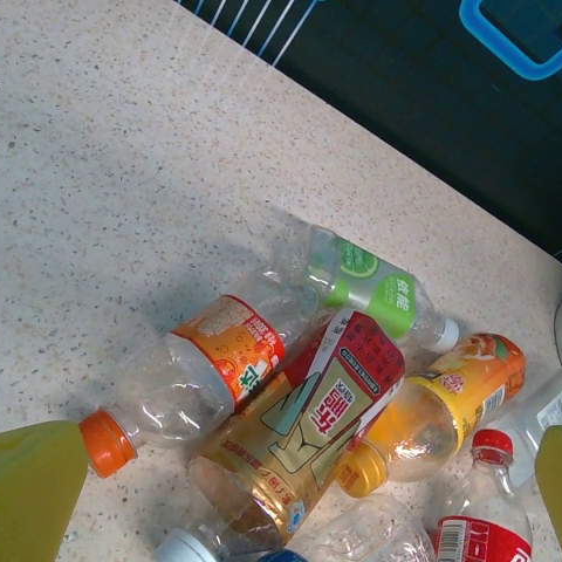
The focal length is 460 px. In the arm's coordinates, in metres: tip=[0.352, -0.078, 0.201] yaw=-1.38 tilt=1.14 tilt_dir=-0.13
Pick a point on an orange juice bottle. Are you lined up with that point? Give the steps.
Orange juice bottle: at (439, 404)
Where the gripper would land if lowered straight down: (95, 515)
Error right in the image: about 0.193 m
Error up in the image: about 0.077 m
Image right, in the arm's axes = (cos(yaw), sin(yaw)) = (cos(-1.38), sin(-1.38)) = (0.190, -0.982)
Image up, in the arm's axes = (-sin(yaw), cos(yaw)) = (0.982, 0.190)
Move = error right * image right + error up * image up = 0.193 * (0.190, -0.982) + 0.077 * (0.982, 0.190) = (0.112, -0.175) m
New position = tip + move = (0.352, -0.078) + (0.112, -0.175) = (0.464, -0.253) m
Length of the move = sqrt(0.112^2 + (-0.175)^2) = 0.208 m
Lined up (within 0.02 m)? 0.208 >= 0.02, so no
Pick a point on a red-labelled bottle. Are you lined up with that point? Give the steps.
Red-labelled bottle: at (481, 526)
Where the gripper would land if lowered straight down: (95, 515)
Error right in the image: about 0.229 m
Error up in the image: about 0.005 m, ignoring height (the point only appears below the landing spot because of the viewpoint)
Image right, in the arm's axes = (cos(yaw), sin(yaw)) = (cos(-1.38), sin(-1.38)) = (0.190, -0.982)
Image up, in the arm's axes = (-sin(yaw), cos(yaw)) = (0.982, 0.190)
Move = error right * image right + error up * image up = 0.229 * (0.190, -0.982) + 0.005 * (0.982, 0.190) = (0.048, -0.224) m
New position = tip + move = (0.352, -0.078) + (0.048, -0.224) = (0.400, -0.302) m
Length of the move = sqrt(0.048^2 + (-0.224)^2) = 0.229 m
Lined up (within 0.02 m)? 0.229 >= 0.02, so no
